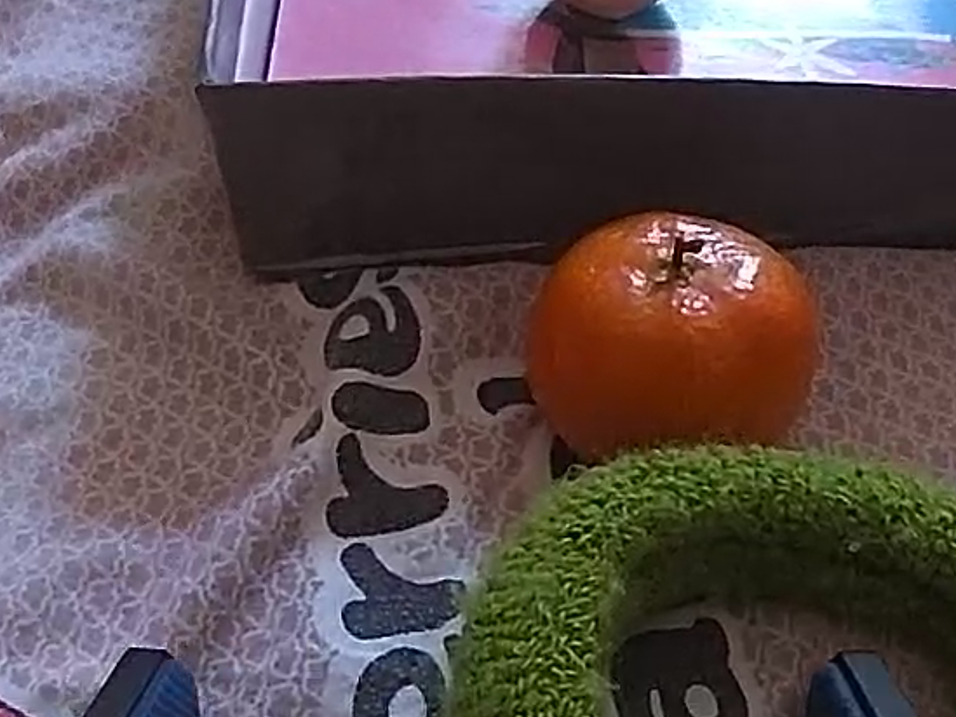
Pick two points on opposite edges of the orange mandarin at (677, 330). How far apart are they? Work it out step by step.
Real span ≈ 3.9 cm
Endpoints: (523, 346), (820, 317)
Span in pixels = √((820 − 523)² + (346 − 317)²) = 298 px
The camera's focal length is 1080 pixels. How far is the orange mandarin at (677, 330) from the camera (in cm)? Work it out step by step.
Depth = focal length × real span / span in pixels = 1080 × 3.9 / 298 = 14.1 cm
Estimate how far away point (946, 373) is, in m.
0.156
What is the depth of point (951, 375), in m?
0.156
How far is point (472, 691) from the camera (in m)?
0.104
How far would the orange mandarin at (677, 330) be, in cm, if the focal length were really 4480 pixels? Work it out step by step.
Depth = focal length × real span / span in pixels = 4480 × 3.9 / 298 = 58.6 cm
